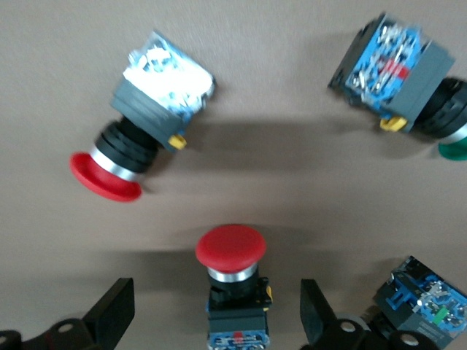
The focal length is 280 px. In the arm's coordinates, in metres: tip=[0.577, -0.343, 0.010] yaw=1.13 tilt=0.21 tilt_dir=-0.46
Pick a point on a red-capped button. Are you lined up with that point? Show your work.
Red-capped button: at (229, 248)
Spot straight below the gripper: (218, 285)
Offset right in the image ~ 0.008 m
Offset up in the image ~ 0.025 m
Image right, in the arm's axes = (cos(yaw), sin(yaw)) = (cos(1.13), sin(1.13)) = (0.427, 0.904)
Image up, in the arm's axes = (-sin(yaw), cos(yaw)) = (-0.904, 0.427)
Move = offset right * image right + offset up * image up = 0.008 * (0.427, 0.904) + 0.025 * (-0.904, 0.427) = (-0.019, 0.018) m
New position = tip + move = (0.577, -0.343) + (-0.019, 0.018) = (0.558, -0.325) m
Distance to move = sqrt((-0.019)**2 + 0.018**2) = 0.026 m
Lined up (within 0.02 m)? 0.026 >= 0.02, so no
